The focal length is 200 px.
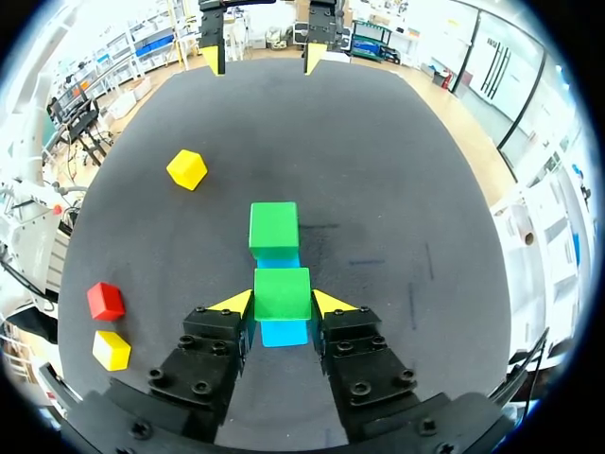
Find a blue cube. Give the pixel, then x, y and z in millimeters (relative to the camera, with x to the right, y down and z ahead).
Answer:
(284,332), at (-4, 73, 116)

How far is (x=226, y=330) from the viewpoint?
0.213ft

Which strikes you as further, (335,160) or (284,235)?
(335,160)

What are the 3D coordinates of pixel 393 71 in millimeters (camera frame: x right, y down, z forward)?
(1726, -2487, 2292)

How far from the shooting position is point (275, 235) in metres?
0.118

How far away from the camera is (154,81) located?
2.182 m

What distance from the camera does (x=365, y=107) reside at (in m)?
0.289

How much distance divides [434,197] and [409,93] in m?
0.334

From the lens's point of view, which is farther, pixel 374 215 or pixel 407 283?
pixel 374 215

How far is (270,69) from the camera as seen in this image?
0.364 m

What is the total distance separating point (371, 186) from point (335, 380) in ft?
0.649

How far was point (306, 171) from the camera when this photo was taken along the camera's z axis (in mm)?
216

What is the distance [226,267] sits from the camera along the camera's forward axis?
0.166 m

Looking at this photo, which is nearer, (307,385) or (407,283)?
(307,385)

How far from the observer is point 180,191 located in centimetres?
20.4

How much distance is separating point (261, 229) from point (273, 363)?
0.357ft

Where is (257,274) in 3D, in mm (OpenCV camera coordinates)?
(-17, 28, 100)

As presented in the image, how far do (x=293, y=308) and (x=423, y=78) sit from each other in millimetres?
4298
